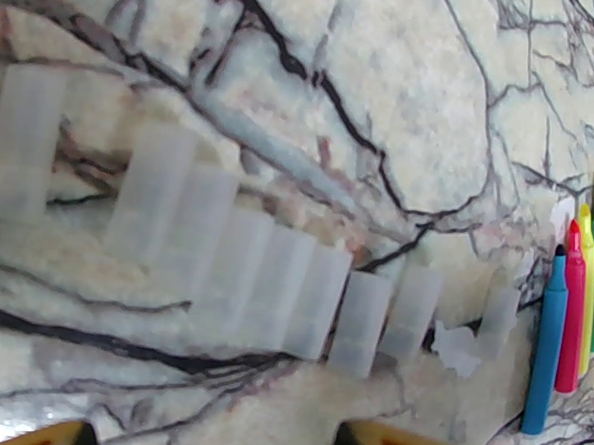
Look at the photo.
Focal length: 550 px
If I poke the right side of the loose caps seen at (267, 274), as seen in the image, does it move closer to the bare markers seen at (592, 280)?
no
Suppose someone stood far beyond both objects, looking straight back toward the camera. Which would be nearer to them, the bare markers seen at (592, 280) or the loose caps seen at (267, 274)?
the bare markers
If a laser dot intended for the bare markers seen at (592, 280) fell on the loose caps seen at (267, 274), would the dot be off to the left or right of where it should be?
left
